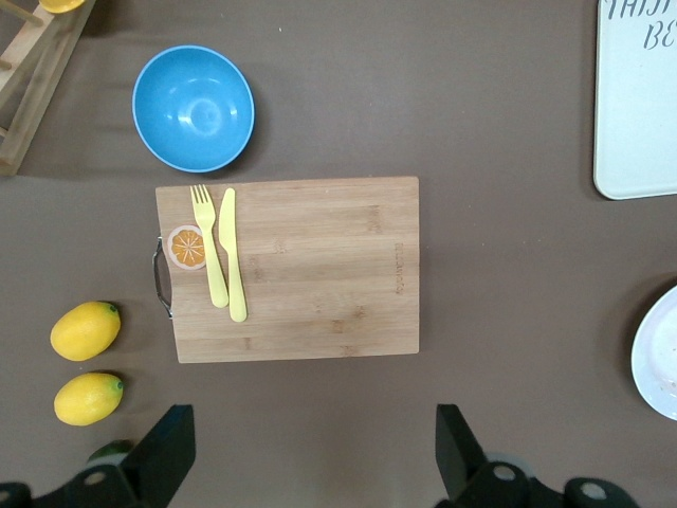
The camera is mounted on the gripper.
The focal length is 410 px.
1. what depth is the point at (405,332) at
Roughly is fine.
550 mm
2. Of the point at (618,30) and the point at (597,331), which has the smaller depth?
the point at (618,30)
3. Estimate how far from the lens the point at (468,61) is. Roughly is fine.
496 mm
4. Looking at this photo, what's the depth of the point at (278,56)? Roughly is fine.
490 mm
5. Estimate the distance from the camera to the point at (159,334). Roughly is fine.
557 mm
6. How far off is the point at (52,250) from whoever took this picture? Roughly is fine.
531 mm
